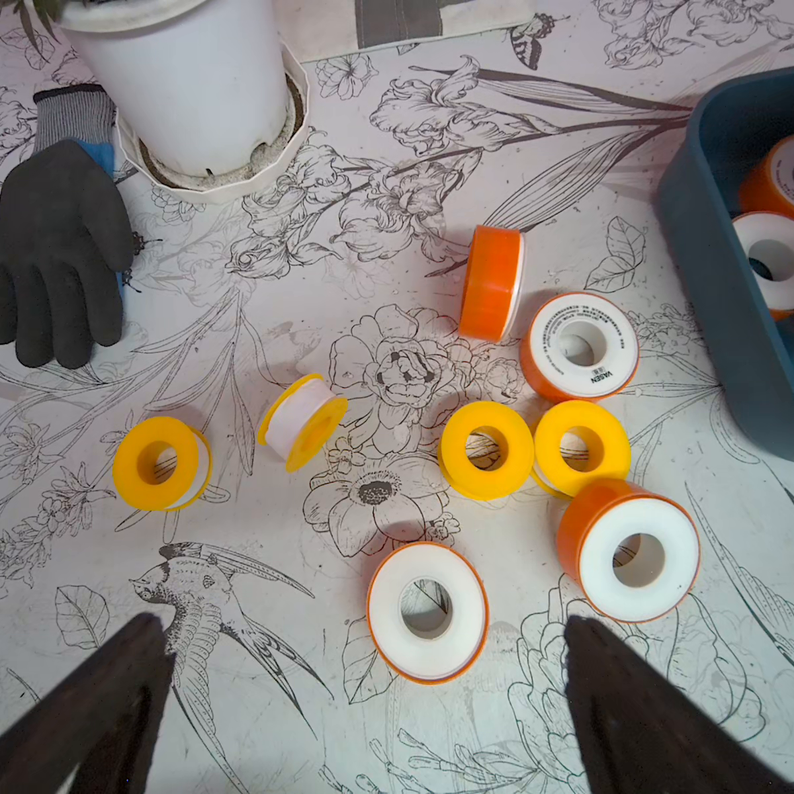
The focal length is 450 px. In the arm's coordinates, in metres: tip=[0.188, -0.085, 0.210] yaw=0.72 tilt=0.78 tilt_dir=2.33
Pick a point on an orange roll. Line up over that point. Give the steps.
Orange roll: at (427, 613)
Spot straight below the gripper: (381, 576)
Offset right in the image ~ 0.029 m
Offset up in the image ~ -0.023 m
Image right, in the arm's axes = (cos(yaw), sin(yaw)) = (cos(0.72), sin(0.72)) = (0.752, 0.659)
Image up, in the arm's axes = (-sin(yaw), cos(yaw)) = (-0.659, 0.752)
Move = offset right * image right + offset up * image up = 0.029 * (0.752, 0.659) + (-0.023) * (-0.659, 0.752) = (0.037, 0.002) m
Goal = tip + move = (0.188, -0.085) + (0.037, 0.002) = (0.225, -0.083) m
Distance to move = sqrt(0.037**2 + 0.002**2) = 0.037 m
Lined up already (within 0.02 m)? 0.037 >= 0.02, so no
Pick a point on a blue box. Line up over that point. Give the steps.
Blue box: at (784, 385)
Spot straight below the gripper: (381, 576)
Offset right in the image ~ 0.231 m
Offset up in the image ~ 0.095 m
Image right, in the arm's axes = (cos(yaw), sin(yaw)) = (cos(0.72), sin(0.72)) = (0.752, 0.659)
Image up, in the arm's axes = (-sin(yaw), cos(yaw)) = (-0.659, 0.752)
Move = offset right * image right + offset up * image up = 0.231 * (0.752, 0.659) + 0.095 * (-0.659, 0.752) = (0.111, 0.224) m
Goal = tip + move = (0.188, -0.085) + (0.111, 0.224) = (0.299, 0.139) m
Distance to move = sqrt(0.111**2 + 0.224**2) = 0.250 m
Lined up already (within 0.02 m)? 0.250 >= 0.02, so no
